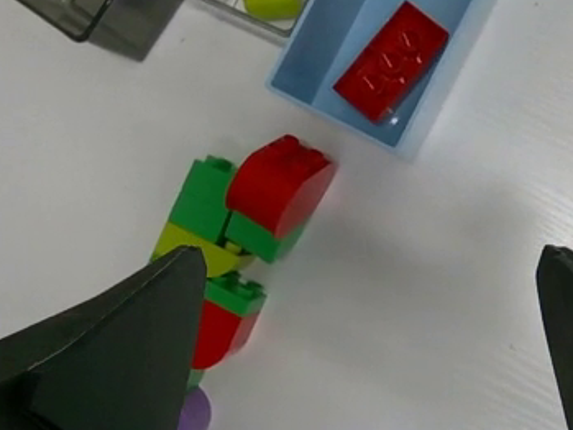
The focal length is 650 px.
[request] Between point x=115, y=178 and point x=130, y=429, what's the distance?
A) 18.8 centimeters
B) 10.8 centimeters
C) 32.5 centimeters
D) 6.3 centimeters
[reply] C
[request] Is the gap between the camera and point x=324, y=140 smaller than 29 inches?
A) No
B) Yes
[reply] B
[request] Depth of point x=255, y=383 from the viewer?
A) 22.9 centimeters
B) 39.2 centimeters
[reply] B
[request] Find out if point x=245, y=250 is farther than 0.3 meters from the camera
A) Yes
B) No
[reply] A
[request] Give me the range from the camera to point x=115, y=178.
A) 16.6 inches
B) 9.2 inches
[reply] A
